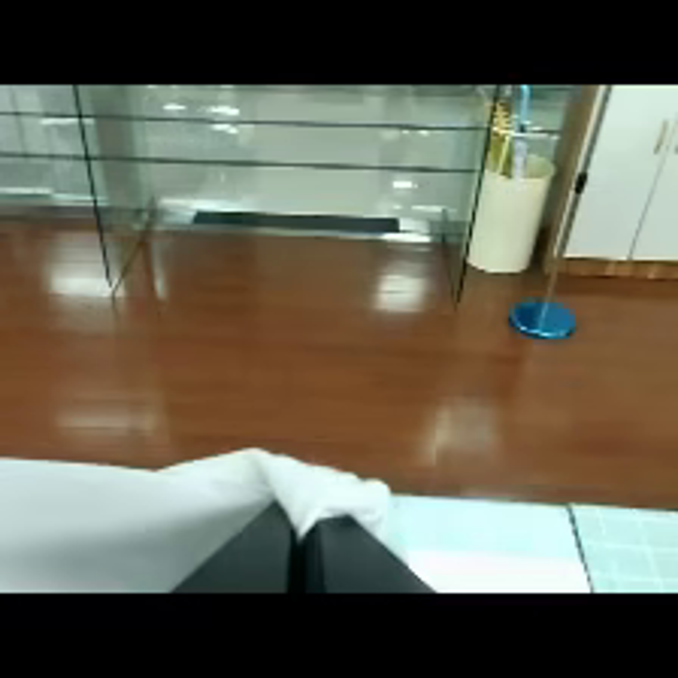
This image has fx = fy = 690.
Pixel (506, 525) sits 0.893 meters from the camera.
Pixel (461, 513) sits 0.907 meters from the camera.
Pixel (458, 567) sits 0.843 meters from the camera.
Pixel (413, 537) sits 0.876 meters from the camera.
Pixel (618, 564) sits 0.852 meters from the camera.
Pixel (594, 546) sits 0.871 meters from the camera.
